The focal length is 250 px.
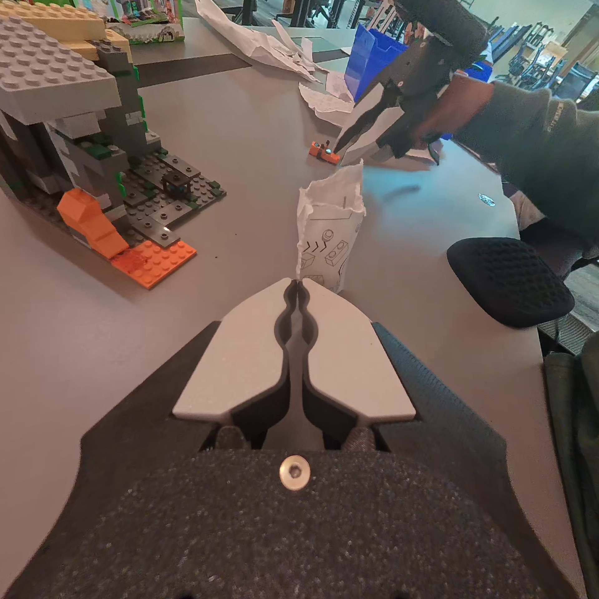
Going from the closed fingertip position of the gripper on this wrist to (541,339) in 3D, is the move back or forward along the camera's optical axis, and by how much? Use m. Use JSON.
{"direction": "forward", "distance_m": 0.222}

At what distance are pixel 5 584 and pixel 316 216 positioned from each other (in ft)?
0.637

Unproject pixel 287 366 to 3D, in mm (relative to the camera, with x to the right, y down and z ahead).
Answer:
(-4, 21, 77)

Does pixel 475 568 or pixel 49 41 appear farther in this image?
pixel 49 41

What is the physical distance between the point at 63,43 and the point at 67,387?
205mm

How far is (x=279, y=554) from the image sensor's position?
0.129 ft

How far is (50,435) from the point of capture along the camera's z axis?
0.401 feet

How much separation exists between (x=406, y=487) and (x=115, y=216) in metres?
0.220

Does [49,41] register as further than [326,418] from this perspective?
Yes

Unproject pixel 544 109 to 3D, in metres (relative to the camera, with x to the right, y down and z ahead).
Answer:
(0.281, -0.218, 0.289)

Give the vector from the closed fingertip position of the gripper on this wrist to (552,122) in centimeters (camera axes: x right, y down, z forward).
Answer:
(29.4, -19.5, 14.6)

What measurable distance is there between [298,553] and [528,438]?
0.867 ft

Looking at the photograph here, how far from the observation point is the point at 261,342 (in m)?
0.085

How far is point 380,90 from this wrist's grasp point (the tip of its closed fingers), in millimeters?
322

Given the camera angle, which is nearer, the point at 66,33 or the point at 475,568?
the point at 475,568

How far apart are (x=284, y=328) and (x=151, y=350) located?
10.4 cm

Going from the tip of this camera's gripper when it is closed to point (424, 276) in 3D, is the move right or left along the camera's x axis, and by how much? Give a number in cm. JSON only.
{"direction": "right", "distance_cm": 14.3}

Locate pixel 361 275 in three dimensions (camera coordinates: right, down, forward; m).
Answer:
(0.062, -0.024, 0.253)

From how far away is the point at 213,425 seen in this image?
61 millimetres

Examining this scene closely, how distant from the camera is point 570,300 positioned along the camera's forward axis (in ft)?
1.047

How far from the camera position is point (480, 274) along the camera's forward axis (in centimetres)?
29.0

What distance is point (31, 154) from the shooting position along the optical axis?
164 mm

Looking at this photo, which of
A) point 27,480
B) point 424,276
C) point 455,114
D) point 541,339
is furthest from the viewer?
point 541,339

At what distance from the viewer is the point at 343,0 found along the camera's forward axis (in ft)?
11.351

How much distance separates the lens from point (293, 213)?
0.897 feet

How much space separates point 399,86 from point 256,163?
18.9 cm

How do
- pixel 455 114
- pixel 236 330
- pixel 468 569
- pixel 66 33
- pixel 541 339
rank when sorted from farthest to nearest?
pixel 541 339, pixel 455 114, pixel 66 33, pixel 236 330, pixel 468 569
